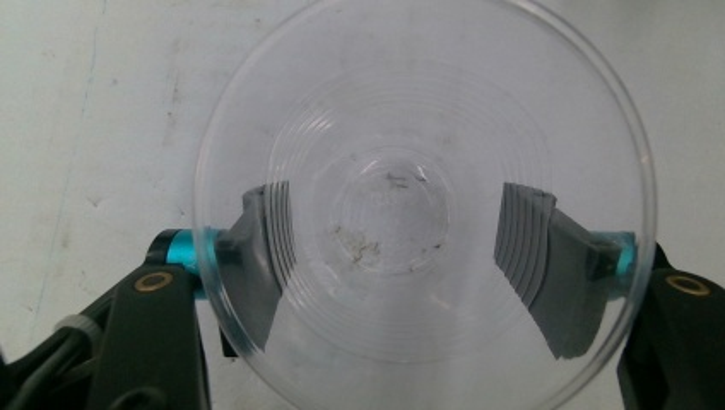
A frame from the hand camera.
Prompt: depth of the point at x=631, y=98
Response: Somewhere near 15.6 centimeters.

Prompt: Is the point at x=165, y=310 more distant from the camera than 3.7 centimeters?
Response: yes

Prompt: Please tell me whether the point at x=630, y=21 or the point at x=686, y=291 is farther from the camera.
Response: The point at x=630, y=21 is more distant.

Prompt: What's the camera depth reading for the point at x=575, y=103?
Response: 15.2 centimeters or so.

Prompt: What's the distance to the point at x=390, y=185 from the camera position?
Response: Around 14.8 centimeters.

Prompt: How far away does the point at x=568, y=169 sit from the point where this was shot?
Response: Somewhere near 14.6 centimeters.

